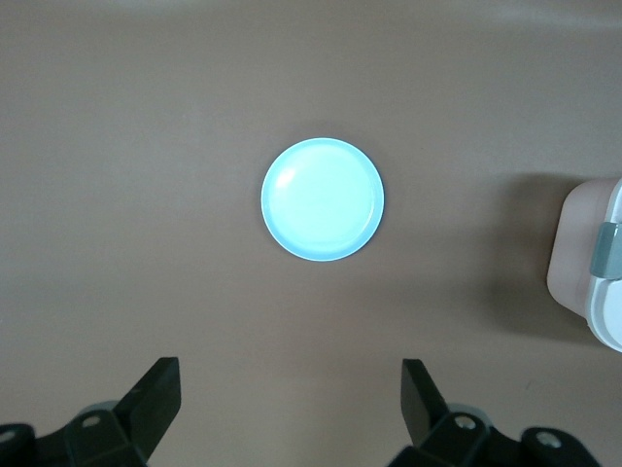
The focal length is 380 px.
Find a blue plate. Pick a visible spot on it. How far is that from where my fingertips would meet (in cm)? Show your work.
Where the fingertips would meet: pixel (290, 380), depth ≈ 16.4 cm
Blue plate: pixel (323, 195), depth ≈ 58.2 cm
Forward = object depth - fingertip depth = 58.2 - 16.4 = 41.8 cm
Right of the fingertips ≈ 2.4 cm
Down from the fingertips ≈ -12.8 cm
Distance = √(forward² + right² + down²) = √(41.8² + 2.4² + (-12.8)²) = 43.8 cm
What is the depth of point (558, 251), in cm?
54.8
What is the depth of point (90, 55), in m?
0.573
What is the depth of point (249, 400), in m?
0.626
